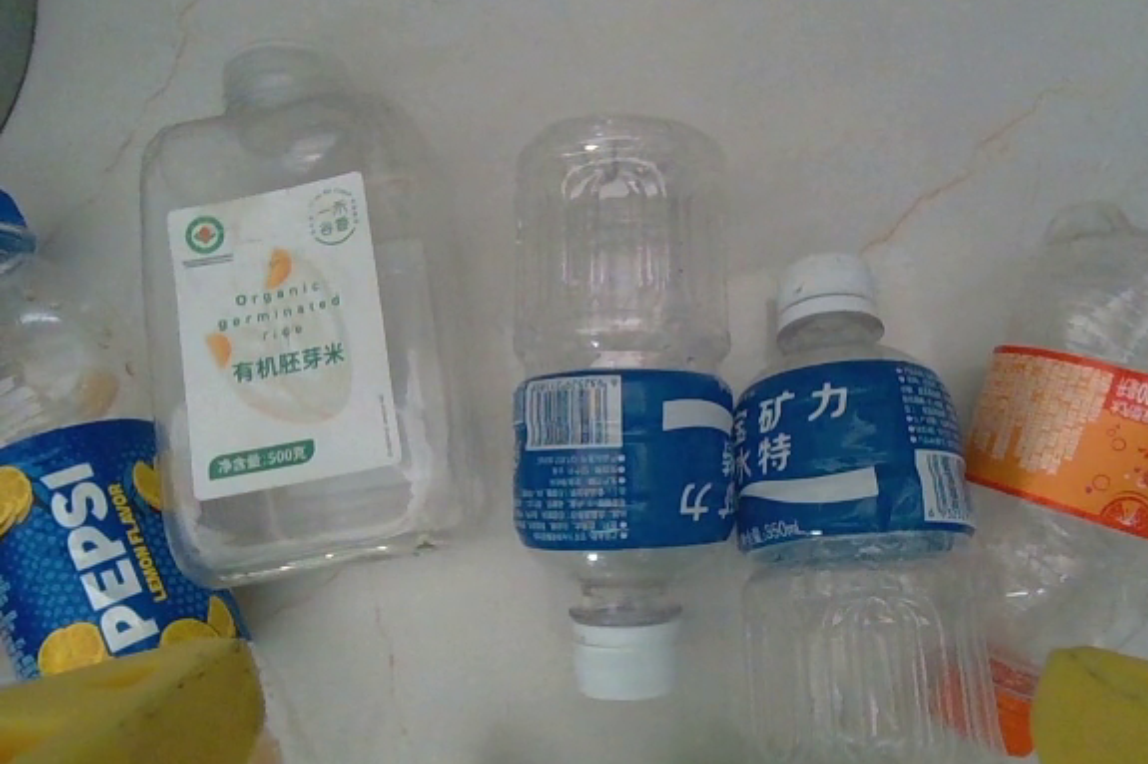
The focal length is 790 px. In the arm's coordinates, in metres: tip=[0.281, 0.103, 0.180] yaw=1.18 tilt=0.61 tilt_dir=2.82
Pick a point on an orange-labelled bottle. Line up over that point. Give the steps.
Orange-labelled bottle: at (1087, 441)
Spot straight below the gripper: (667, 586)
Error right in the picture ≈ 0.110 m
Error up in the picture ≈ 0.039 m
Picture right, in the arm's axes = (cos(yaw), sin(yaw)) = (cos(1.18), sin(1.18)) = (0.381, 0.925)
Picture up, in the arm's axes = (-sin(yaw), cos(yaw)) = (-0.925, 0.381)
Move = error right × picture right + error up × picture up = 0.110 × (0.381, 0.925) + 0.039 × (-0.925, 0.381) = (0.006, 0.117) m
Goal = tip + move = (0.281, 0.103) + (0.006, 0.117) = (0.287, 0.220) m
Length of the move = √(0.006² + 0.117²) = 0.117 m
Lined up before the move (within 0.02 m)? 0.117 ≥ 0.02, so no
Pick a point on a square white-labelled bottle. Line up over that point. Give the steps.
Square white-labelled bottle: at (300, 350)
Spot straight below the gripper: (667, 586)
Error right in the picture ≈ -0.102 m
Error up in the picture ≈ 0.065 m
Picture right, in the arm's axes = (cos(yaw), sin(yaw)) = (cos(1.18), sin(1.18)) = (0.381, 0.925)
Picture up, in the arm's axes = (-sin(yaw), cos(yaw)) = (-0.925, 0.381)
Move = error right × picture right + error up × picture up = -0.102 × (0.381, 0.925) + 0.065 × (-0.925, 0.381) = (-0.099, -0.070) m
Goal = tip + move = (0.281, 0.103) + (-0.099, -0.070) = (0.182, 0.033) m
Length of the move = √((-0.099)² + (-0.070)²) = 0.121 m
Lined up before the move (within 0.02 m)? 0.121 ≥ 0.02, so no
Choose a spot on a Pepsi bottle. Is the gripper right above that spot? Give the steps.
Pepsi bottle: at (90, 559)
Spot straight below the gripper: (667, 586)
Error right in the picture ≈ -0.157 m
Error up in the picture ≈ 0.007 m
Picture right, in the arm's axes = (cos(yaw), sin(yaw)) = (cos(1.18), sin(1.18)) = (0.381, 0.925)
Picture up, in the arm's axes = (-sin(yaw), cos(yaw)) = (-0.925, 0.381)
Move = error right × picture right + error up × picture up = -0.157 × (0.381, 0.925) + 0.007 × (-0.925, 0.381) = (-0.066, -0.143) m
Goal = tip + move = (0.281, 0.103) + (-0.066, -0.143) = (0.215, -0.040) m
Length of the move = √((-0.066)² + (-0.143)²) = 0.157 m
Lined up (within 0.02 m)? 0.157 ≥ 0.02, so no
